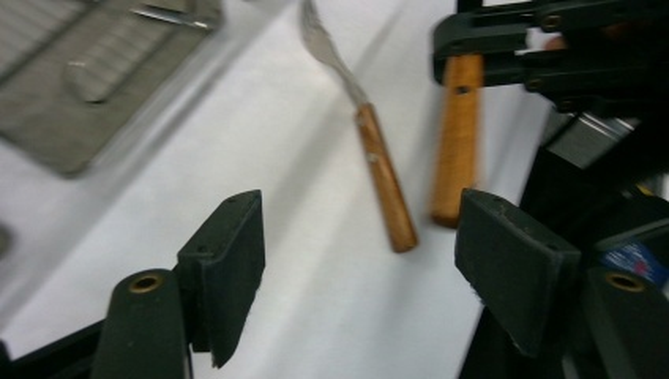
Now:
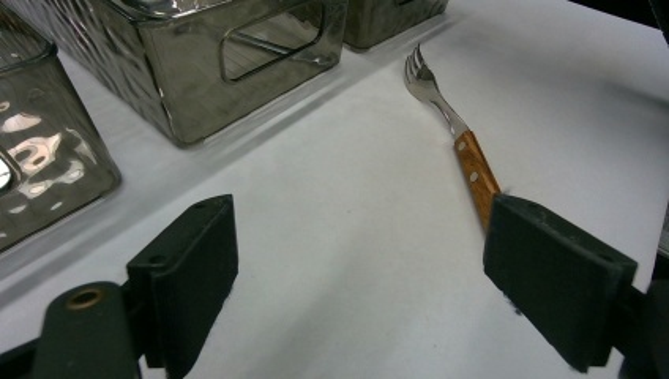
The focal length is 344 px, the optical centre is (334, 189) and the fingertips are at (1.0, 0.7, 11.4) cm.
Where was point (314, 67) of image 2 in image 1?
[196, 32]
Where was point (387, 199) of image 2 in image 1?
[293, 194]
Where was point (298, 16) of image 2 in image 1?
out of view
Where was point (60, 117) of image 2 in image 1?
out of view
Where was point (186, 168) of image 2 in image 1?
[81, 201]
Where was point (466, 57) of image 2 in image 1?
out of view
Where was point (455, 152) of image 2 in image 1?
[356, 126]
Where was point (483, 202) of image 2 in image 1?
[382, 184]
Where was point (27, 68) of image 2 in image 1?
out of view
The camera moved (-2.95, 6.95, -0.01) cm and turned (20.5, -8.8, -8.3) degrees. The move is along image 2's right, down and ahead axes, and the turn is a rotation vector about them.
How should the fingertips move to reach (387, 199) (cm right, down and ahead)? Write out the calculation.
Match in image 1: (293, 194)
Lens distortion: small
Corrected for the turn = (293, 194) rotated by (-20.5, 8.8, 8.3) degrees = (336, 320)
Disparity in y = 320 - 199 = 121 px
Pixels from centre = 320 - 189 = 131 px
Depth = (focal length × move down - pixels from centre × move ahead) / disparity = (344 × 6.95 - 131 × (-0.01)) / 121 = (2390.8 - (-1.31)) / 121 = 2392.11 / 121 = 19.8 cm
Right of the camera = (x - centre x) × depth / focal length = (387 - 334) × 19.8 / 344 = 3.1 cm
Down from the camera = (y - centre y) × depth / focal length = (199 - 189) × 19.8 / 344 = 0.6 cm
Offset = (right, down, depth) - fingertips = (3.1, 0.6, 19.8) - (1.0, 0.7, 11.4) = (2.1, -0.1, 8.4) cm
Between the fingers? no
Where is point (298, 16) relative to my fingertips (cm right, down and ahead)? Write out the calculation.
Match in image 1: out of view, so can't triangulate
Depth by eye ≈ 21.1 cm
Right of the camera = (x - centre x) × depth / focal length = (298 - 334) × 21.1 / 344 = -2.2 cm
Down from the camera = (y - centre y) × depth / focal length = (16 - 189) × 21.1 / 344 = -10.6 cm
Offset = (right, down, depth) - fingertips = (-2.2, -10.6, 21.1) - (1.0, 0.7, 11.4) = (-3.2, -11.3, 9.7) cm
Between the fingers? no
